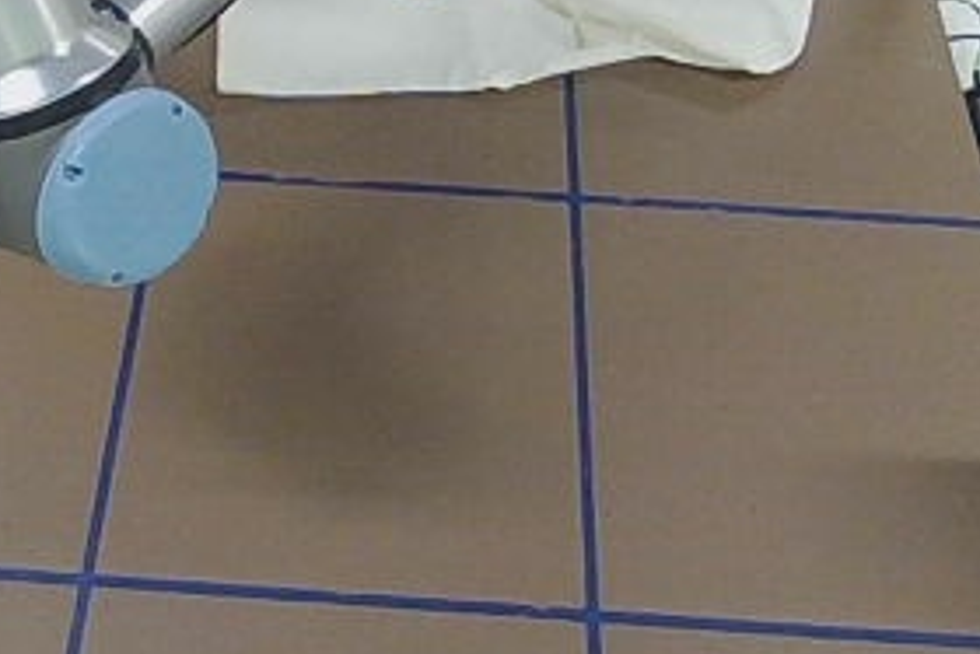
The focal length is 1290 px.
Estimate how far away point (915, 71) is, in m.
1.33
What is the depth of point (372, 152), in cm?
127.0
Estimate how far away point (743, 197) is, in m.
1.24
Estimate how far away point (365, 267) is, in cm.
119.0
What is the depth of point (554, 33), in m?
1.36
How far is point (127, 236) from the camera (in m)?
0.73
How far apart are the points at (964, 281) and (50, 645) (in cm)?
86.2
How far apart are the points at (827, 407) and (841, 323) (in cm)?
8.7
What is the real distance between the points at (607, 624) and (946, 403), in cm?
37.0
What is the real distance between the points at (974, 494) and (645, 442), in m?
0.27
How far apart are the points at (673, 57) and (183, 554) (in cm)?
70.2
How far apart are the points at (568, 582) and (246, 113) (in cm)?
55.2
